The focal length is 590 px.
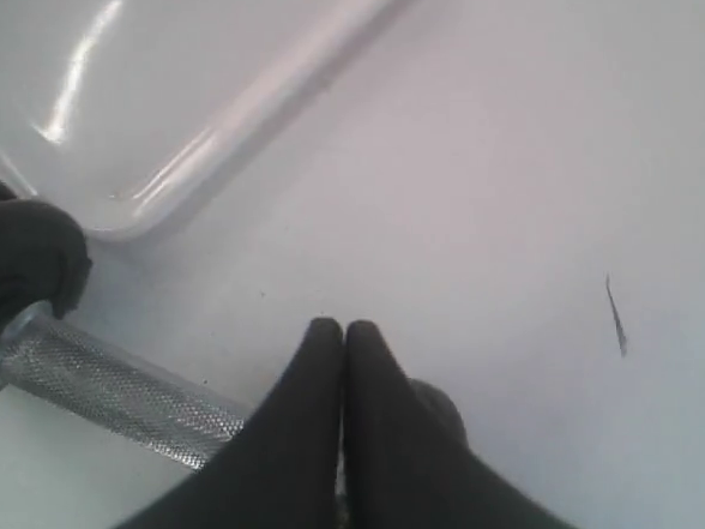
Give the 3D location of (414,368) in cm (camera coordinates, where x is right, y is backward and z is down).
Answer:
(2.6, -25.0, 4.4)

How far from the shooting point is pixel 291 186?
258 mm

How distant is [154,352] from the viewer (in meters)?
0.25

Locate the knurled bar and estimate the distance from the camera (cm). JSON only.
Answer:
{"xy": [115, 389], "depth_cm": 20.3}

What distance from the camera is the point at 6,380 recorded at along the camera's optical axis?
0.20 metres

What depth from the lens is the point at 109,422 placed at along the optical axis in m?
0.20

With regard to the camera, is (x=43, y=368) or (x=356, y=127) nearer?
(x=43, y=368)

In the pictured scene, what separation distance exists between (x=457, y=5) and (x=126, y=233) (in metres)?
0.18

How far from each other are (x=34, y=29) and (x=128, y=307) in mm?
133

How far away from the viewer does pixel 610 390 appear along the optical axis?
0.815 ft

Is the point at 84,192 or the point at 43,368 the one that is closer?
the point at 43,368

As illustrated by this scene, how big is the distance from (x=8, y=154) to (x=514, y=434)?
246 millimetres

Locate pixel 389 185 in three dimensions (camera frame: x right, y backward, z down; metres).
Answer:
(0.016, -0.258, -0.035)

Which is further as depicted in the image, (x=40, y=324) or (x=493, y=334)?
(x=493, y=334)

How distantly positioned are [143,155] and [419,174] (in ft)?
0.40

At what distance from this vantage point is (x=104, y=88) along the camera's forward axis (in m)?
0.26

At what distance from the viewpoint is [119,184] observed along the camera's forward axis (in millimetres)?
257

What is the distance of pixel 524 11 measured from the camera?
0.874 feet
